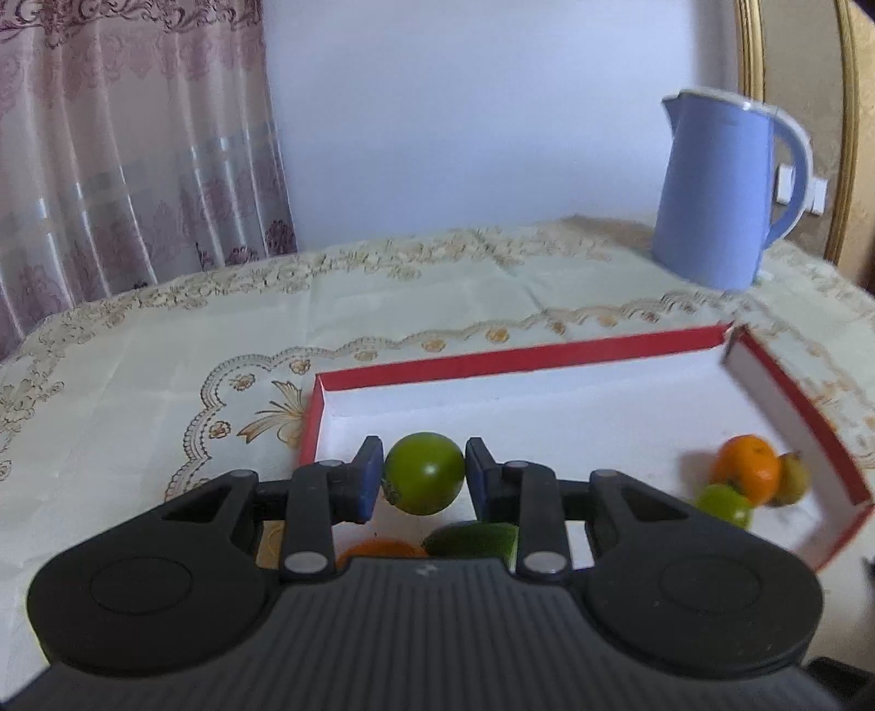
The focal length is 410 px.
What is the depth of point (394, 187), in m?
1.011
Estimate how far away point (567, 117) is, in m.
0.823
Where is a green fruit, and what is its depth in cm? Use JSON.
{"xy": [424, 475], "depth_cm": 14.0}
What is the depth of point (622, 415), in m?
0.230
